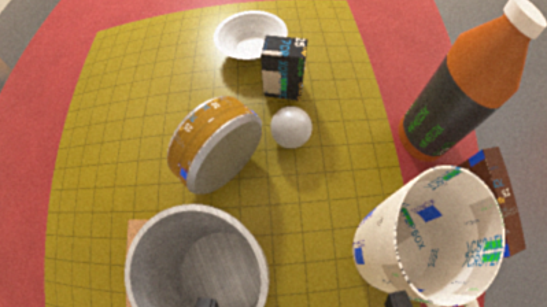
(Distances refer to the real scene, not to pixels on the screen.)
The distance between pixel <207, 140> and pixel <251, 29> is 207 mm.
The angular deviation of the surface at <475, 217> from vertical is 1°.
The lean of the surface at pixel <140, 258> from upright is 1°.
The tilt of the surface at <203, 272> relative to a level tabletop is 0°.
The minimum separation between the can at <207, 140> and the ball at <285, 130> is 11 mm.
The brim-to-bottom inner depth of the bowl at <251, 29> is 25 mm.
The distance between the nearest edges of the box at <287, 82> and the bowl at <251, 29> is 9 mm.
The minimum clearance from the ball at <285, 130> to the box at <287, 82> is 25 mm.
